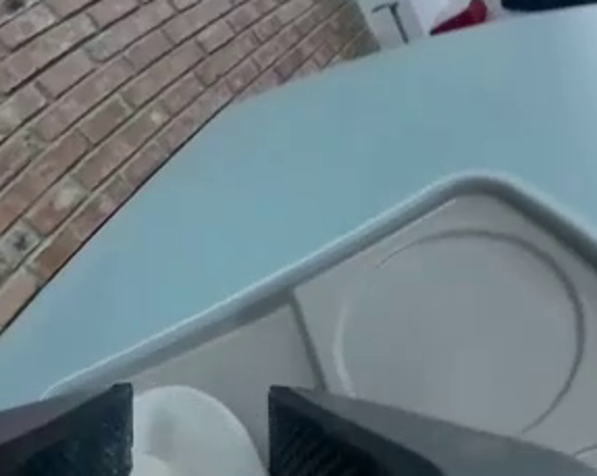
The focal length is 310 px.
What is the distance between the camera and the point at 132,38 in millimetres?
532

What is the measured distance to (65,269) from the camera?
17.47 inches

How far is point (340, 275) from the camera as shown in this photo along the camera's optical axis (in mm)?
159

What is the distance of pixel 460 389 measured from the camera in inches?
3.97

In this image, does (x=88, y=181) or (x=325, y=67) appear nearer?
(x=88, y=181)

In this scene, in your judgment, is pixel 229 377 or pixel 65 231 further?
pixel 65 231

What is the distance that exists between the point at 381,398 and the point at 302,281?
7.3 cm

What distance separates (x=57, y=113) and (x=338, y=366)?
0.614 m

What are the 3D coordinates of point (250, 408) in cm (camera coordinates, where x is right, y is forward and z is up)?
(-1.8, 12.9, -7.5)

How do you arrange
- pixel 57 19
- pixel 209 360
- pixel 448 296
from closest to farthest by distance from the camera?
pixel 448 296, pixel 209 360, pixel 57 19

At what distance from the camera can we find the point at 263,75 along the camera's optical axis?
2.657 ft

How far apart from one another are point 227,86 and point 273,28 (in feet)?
0.918

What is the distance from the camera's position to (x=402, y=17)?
114.5 centimetres

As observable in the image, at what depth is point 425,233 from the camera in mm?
152

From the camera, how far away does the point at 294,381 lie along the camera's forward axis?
12.9 centimetres

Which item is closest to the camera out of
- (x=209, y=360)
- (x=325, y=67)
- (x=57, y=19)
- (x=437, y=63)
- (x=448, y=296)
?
(x=448, y=296)

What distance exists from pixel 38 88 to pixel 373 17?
49.98 inches

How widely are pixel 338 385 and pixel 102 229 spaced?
539 mm

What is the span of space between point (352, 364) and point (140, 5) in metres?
0.779

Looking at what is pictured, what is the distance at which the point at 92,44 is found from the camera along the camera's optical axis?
1.544 feet

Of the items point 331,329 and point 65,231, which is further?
point 65,231

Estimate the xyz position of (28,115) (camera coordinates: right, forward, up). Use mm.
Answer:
(-459, 397, 230)

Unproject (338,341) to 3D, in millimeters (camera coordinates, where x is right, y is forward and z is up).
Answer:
(18, 134, -43)
